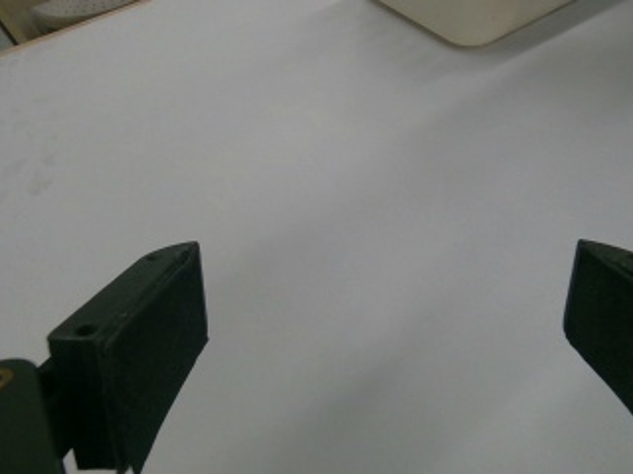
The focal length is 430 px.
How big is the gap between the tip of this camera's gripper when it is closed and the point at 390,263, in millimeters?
71

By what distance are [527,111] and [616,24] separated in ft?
0.354

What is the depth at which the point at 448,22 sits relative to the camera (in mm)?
260

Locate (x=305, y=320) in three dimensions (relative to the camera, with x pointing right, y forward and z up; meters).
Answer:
(-0.004, 0.173, -0.034)

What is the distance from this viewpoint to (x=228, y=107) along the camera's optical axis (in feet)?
0.876

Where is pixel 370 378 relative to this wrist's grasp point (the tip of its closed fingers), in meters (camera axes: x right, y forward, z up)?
(0.004, 0.042, -0.044)

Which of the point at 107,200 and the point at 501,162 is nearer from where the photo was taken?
the point at 501,162

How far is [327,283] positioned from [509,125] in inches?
5.17

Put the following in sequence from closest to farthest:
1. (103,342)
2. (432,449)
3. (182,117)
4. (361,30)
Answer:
(103,342), (432,449), (182,117), (361,30)

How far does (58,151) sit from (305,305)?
192 millimetres

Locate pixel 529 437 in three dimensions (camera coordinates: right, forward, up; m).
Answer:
(0.069, 0.135, -0.065)

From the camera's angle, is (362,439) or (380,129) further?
(380,129)

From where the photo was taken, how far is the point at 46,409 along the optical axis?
5.9 cm

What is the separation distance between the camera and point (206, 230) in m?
0.209

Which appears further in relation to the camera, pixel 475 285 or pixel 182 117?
pixel 182 117

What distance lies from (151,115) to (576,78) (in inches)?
10.04

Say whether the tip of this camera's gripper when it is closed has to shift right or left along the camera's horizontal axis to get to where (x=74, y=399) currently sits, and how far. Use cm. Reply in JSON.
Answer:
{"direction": "left", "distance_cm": 5.1}

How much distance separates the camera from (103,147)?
0.261 metres

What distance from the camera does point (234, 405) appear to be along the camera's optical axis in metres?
0.157

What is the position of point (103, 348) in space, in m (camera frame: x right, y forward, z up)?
(-0.031, 0.063, -0.016)

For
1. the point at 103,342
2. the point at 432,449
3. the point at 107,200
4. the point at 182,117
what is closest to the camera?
the point at 103,342

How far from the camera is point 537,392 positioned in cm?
14.3

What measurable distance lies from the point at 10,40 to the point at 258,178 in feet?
4.258

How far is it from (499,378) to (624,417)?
3.9 cm

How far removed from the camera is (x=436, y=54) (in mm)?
270

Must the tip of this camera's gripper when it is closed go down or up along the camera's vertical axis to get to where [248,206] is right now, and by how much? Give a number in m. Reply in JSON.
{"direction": "up", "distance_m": 0.023}

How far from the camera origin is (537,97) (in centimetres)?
23.1
